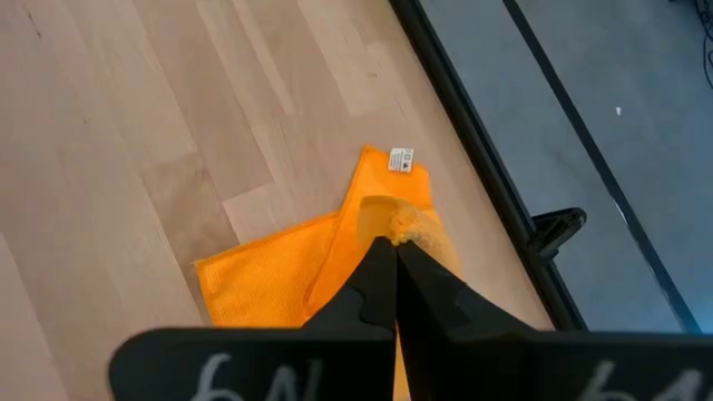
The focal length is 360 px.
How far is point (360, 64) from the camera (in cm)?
35.2
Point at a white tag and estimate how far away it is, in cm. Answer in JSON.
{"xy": [402, 154], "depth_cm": 33.2}
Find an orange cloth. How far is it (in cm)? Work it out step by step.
Location: (275, 277)
Endpoints: (200, 281), (431, 203)
Apparent size = √((431 - 200)² + (281 - 203)²) = 244 px
True size ≈ 20.5 cm
Distance = focal length × true size / apparent size = 360 × 20.5 / 244 = 30.2 cm
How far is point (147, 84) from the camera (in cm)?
29.1
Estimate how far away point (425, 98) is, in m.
0.363
